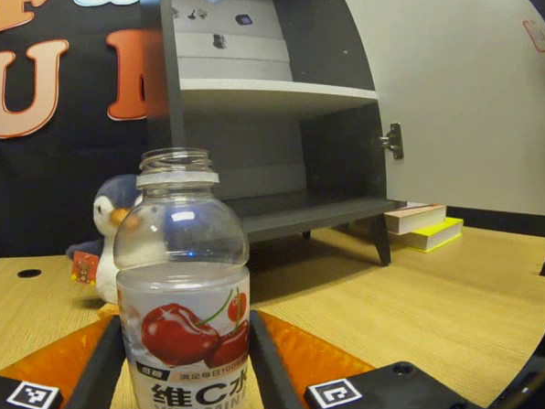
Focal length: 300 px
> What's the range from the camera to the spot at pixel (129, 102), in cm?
63.9 centimeters
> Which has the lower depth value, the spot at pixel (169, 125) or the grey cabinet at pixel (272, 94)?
the spot at pixel (169, 125)
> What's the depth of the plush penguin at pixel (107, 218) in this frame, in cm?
33.1 centimeters
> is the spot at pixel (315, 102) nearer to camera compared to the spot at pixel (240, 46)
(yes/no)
yes
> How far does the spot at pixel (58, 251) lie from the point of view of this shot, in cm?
62.8 centimeters
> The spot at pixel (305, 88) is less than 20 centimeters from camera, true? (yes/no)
no
